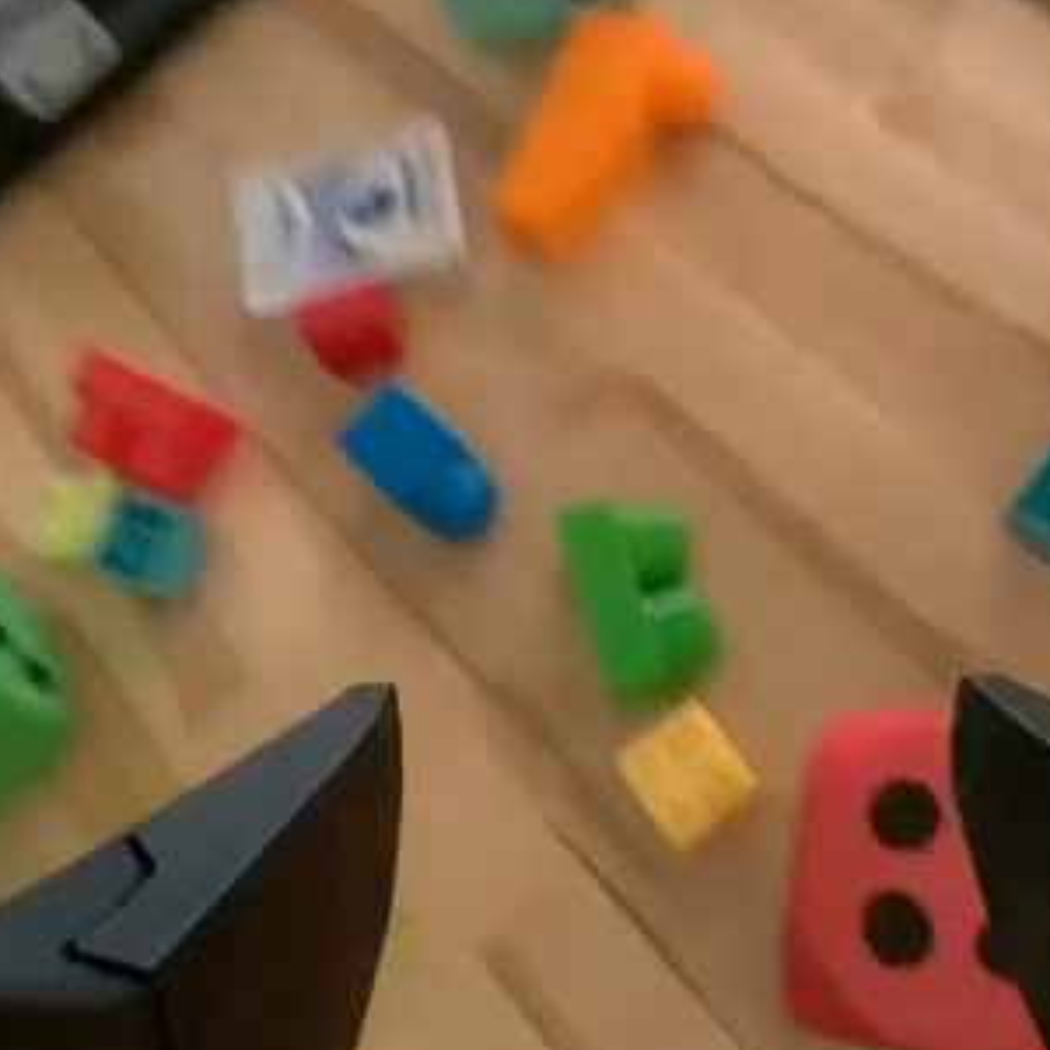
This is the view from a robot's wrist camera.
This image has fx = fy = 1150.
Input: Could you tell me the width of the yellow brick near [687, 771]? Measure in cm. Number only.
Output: 3.0
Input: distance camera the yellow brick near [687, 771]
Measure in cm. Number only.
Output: 34.4
